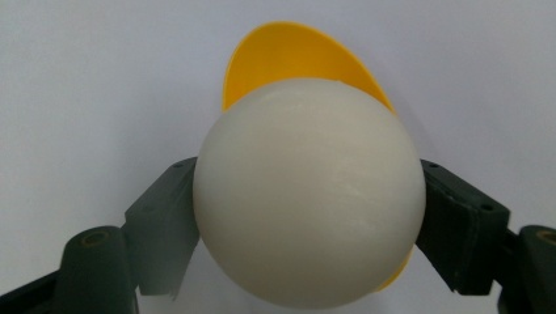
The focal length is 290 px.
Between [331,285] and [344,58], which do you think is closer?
[331,285]

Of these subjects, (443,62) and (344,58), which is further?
(443,62)

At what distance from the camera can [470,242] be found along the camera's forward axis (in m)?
0.067

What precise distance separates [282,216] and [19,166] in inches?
8.12

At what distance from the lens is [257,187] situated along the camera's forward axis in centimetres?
6.9

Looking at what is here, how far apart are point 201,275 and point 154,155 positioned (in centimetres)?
8.2

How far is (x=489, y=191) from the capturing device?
177mm

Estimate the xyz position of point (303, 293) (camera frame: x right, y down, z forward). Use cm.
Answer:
(0.6, 3.4, 7.1)

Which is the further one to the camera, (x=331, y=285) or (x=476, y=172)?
(x=476, y=172)

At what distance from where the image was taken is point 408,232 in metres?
0.073

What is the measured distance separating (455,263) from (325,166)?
42mm

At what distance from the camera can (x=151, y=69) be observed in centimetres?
19.2

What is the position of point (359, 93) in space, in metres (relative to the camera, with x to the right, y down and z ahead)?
(0.023, -0.017, 0.078)

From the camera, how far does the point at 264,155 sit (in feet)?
0.229

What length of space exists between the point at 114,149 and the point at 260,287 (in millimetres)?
156

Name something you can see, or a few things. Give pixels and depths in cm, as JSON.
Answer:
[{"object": "white ball", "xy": [308, 196], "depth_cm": 6.8}, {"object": "orange cup", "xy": [295, 59], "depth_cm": 14.3}]

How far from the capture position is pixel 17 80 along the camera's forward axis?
0.193 meters

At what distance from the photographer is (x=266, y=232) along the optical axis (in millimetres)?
69
